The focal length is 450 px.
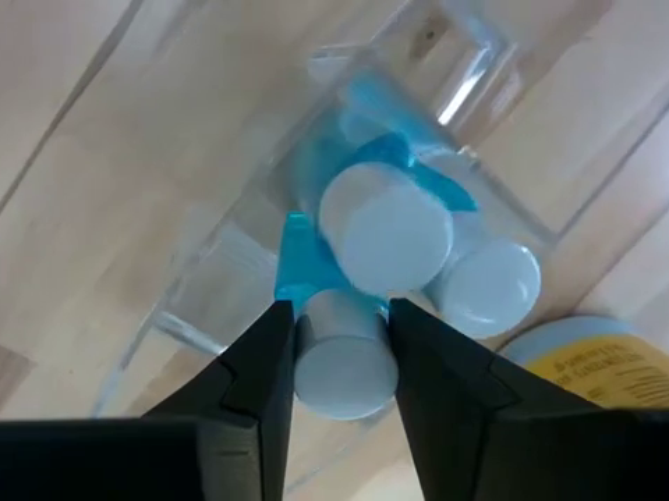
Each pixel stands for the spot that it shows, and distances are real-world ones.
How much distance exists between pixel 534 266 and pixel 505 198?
113 millimetres

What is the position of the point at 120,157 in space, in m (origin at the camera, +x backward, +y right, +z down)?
(-0.160, -0.077, -0.034)

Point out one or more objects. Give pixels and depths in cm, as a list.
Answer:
- white cap (344,369): 9.1 cm

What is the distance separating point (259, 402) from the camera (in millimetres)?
61

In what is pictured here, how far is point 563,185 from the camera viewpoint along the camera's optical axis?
0.672ft

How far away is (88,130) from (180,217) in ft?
0.145

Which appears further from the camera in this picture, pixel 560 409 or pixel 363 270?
pixel 363 270

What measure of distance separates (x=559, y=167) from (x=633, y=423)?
182 mm

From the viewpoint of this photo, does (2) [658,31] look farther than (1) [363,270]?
Yes

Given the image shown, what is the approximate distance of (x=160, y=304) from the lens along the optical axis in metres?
0.185

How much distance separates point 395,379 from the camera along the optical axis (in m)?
0.093

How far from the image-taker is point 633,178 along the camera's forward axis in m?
0.211

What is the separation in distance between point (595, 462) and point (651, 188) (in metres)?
0.214

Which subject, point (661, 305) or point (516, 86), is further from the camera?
point (661, 305)

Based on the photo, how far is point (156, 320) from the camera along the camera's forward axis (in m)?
0.187

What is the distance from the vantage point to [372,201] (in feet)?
0.269

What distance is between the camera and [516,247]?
3.70 inches

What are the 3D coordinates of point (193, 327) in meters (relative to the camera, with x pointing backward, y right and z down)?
(-0.192, -0.061, 0.033)
